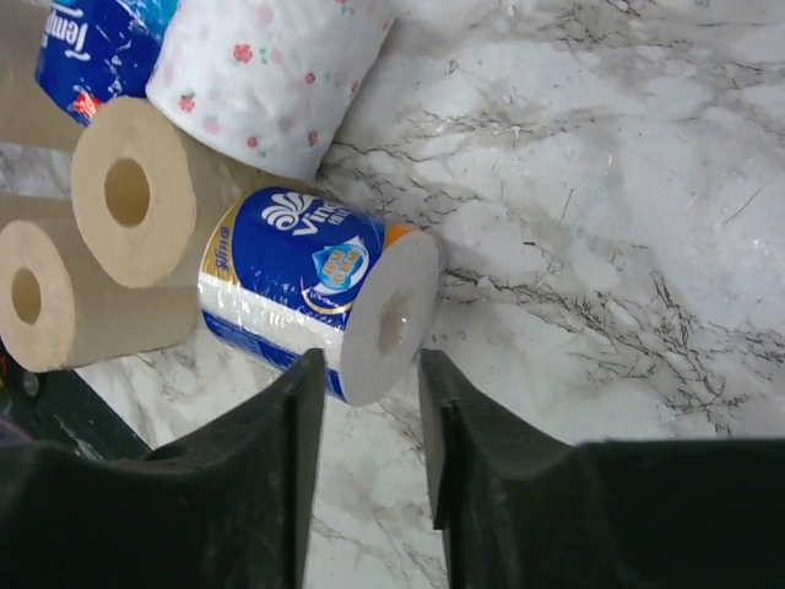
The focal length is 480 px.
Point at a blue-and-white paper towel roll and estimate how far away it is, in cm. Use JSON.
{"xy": [303, 273], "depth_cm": 23.6}
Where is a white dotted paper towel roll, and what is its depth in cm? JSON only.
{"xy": [258, 76], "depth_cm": 24.9}
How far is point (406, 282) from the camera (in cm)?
26.2
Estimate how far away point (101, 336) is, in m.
0.340
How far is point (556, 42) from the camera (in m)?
0.265
